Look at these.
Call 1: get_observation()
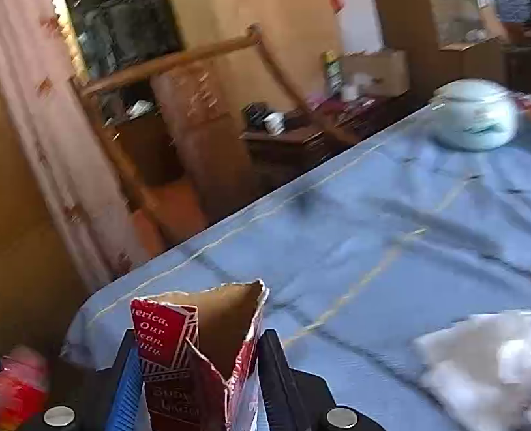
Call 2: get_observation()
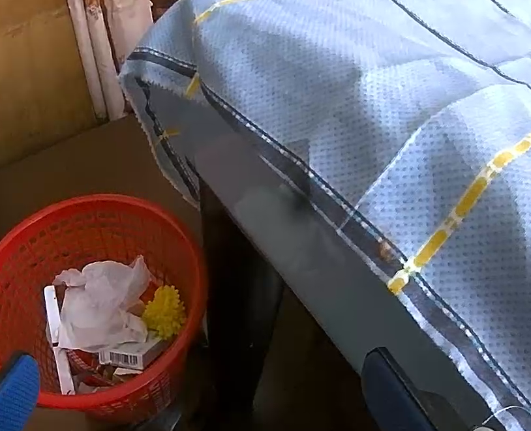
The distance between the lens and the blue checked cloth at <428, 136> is 11.9 cm.
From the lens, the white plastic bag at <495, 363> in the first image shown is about 21.2 cm away.
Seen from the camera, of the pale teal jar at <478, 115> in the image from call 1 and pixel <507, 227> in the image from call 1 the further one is the pale teal jar at <478, 115> in the image from call 1.
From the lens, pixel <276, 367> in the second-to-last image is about 9.5 cm away.
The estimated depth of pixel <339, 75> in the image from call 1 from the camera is 239.1 cm.
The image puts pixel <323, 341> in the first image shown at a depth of 26.7 cm.
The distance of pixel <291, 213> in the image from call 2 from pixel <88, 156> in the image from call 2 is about 131.2 cm.
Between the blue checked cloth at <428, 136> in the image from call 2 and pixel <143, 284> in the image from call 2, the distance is 30.6 cm.
